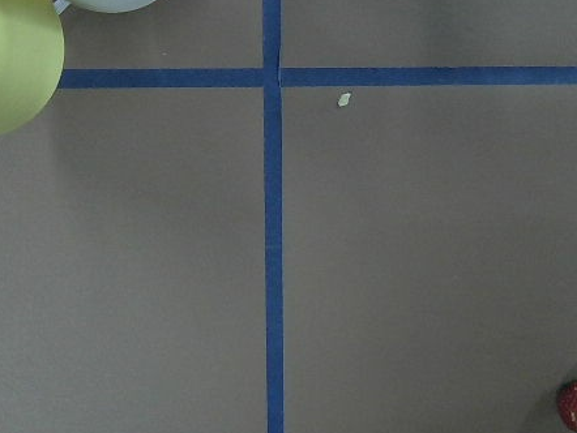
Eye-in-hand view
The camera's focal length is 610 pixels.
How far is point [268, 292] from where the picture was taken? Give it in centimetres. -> 34.3 cm
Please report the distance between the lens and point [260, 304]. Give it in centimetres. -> 34.3 cm
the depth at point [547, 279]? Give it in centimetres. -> 36.1 cm
